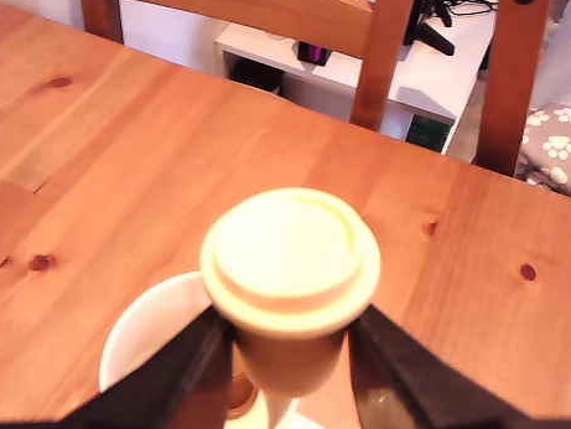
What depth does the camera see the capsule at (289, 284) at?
Maybe 0.10 m.
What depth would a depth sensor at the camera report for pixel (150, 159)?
About 0.40 m.
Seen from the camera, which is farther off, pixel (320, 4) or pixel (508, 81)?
Pixel (320, 4) is the farther one.
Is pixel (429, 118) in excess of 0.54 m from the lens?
Yep
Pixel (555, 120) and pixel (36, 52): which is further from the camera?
That's pixel (555, 120).
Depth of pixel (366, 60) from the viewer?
About 0.51 m.
